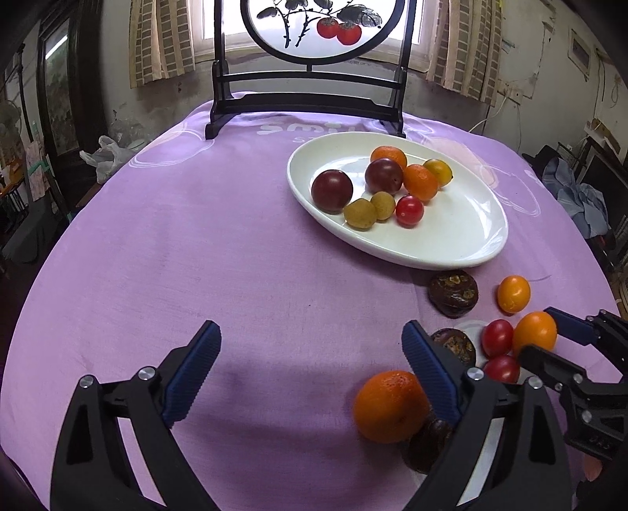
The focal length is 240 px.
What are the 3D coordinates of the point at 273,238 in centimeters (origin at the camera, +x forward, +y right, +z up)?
(20.8, -3.2, 1.8)

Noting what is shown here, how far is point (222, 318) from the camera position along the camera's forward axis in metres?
0.156

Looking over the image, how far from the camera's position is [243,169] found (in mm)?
279

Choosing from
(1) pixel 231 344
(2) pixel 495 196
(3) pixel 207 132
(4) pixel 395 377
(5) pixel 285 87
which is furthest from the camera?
(5) pixel 285 87

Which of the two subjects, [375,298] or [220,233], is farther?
[220,233]

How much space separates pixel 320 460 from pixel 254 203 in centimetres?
22.5

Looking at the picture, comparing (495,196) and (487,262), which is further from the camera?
(495,196)

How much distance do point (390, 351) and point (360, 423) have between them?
59 mm

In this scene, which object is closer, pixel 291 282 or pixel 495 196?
pixel 291 282

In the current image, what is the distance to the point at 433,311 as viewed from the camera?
16.9 cm

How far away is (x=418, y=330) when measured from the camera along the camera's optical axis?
0.098m

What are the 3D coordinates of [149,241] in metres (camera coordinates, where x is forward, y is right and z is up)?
(0.195, -0.155, 0.016)

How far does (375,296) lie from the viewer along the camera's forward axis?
0.176 meters

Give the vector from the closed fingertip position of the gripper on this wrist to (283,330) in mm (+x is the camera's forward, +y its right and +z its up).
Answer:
(25, -18, -13)

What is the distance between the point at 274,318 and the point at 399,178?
7.39 inches

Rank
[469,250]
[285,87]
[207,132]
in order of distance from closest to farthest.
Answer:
[469,250] → [207,132] → [285,87]

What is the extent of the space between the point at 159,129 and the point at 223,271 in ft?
4.085

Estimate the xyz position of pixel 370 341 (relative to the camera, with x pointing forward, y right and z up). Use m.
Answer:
(0.153, 0.040, -0.055)

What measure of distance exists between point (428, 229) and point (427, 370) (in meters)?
0.174

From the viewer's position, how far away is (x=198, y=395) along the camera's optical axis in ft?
0.395

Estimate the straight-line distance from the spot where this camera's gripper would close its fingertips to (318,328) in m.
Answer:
0.031

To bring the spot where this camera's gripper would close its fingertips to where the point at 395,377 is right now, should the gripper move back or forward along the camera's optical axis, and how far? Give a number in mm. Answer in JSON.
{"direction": "back", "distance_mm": 21}

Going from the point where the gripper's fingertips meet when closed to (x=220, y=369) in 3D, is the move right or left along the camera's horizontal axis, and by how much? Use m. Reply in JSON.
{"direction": "left", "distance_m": 0.056}

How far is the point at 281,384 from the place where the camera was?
13.2 centimetres

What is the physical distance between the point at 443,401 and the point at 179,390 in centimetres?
9.2

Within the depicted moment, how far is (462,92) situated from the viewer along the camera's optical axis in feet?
2.037

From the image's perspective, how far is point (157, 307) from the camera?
15.5cm
